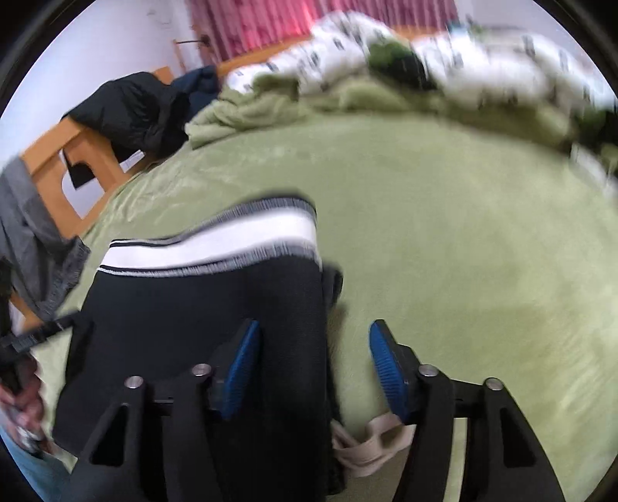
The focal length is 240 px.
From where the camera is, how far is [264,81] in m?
0.487

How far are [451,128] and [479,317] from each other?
456 mm

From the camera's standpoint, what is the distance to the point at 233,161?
470 mm

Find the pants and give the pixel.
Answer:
(193, 328)

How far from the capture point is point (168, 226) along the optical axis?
0.355m

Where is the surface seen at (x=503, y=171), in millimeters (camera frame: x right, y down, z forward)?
(316, -153, 281)

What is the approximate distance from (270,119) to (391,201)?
0.471 meters

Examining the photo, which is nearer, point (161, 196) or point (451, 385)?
point (451, 385)

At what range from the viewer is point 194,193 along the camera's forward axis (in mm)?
413

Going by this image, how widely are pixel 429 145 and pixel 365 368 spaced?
39.0 centimetres

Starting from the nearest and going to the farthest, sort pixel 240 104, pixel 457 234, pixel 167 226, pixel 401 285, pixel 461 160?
pixel 401 285, pixel 457 234, pixel 461 160, pixel 167 226, pixel 240 104

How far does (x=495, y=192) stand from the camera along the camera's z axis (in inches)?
9.90

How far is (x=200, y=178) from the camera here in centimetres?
45.7

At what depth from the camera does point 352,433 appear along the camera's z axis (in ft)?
0.426

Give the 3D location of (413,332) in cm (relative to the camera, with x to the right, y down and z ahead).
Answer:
(7.8, 5.4, 17.0)

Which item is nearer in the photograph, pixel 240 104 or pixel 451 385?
pixel 451 385

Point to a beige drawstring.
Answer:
(371, 440)

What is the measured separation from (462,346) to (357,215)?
18.0cm

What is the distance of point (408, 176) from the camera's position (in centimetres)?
30.1
